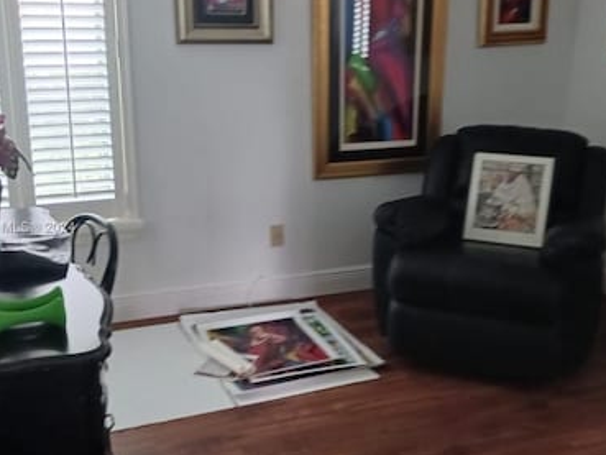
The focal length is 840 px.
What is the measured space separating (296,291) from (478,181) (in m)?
1.05

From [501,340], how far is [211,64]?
66.3 inches

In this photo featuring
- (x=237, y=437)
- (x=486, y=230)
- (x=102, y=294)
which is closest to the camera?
(x=102, y=294)

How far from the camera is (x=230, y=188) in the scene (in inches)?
150

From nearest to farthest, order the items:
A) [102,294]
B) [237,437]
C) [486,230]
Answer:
[102,294], [237,437], [486,230]

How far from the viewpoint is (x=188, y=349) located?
3464 mm

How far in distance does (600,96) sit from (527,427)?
1.96 metres

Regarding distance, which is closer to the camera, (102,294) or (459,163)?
(102,294)

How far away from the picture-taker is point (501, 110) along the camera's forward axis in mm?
4191

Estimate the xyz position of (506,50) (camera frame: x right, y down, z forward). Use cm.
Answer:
(102, -89, 410)

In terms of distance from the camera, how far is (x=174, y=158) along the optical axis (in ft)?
12.1

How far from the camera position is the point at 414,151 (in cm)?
406

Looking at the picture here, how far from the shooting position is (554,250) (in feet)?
9.89

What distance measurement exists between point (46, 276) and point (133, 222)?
5.00ft

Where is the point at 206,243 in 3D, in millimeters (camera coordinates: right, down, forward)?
(-431, 74, 3836)

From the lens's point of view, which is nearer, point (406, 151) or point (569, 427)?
point (569, 427)

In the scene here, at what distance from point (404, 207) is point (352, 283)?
2.55 ft

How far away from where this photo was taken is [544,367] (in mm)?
3026

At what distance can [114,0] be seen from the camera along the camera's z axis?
3422mm

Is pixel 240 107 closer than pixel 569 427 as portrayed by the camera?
No

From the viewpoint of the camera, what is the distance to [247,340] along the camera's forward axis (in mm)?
3504

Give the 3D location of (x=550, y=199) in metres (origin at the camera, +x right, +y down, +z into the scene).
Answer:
(1.05, -0.12, 3.48)

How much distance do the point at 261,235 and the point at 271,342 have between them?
61 cm
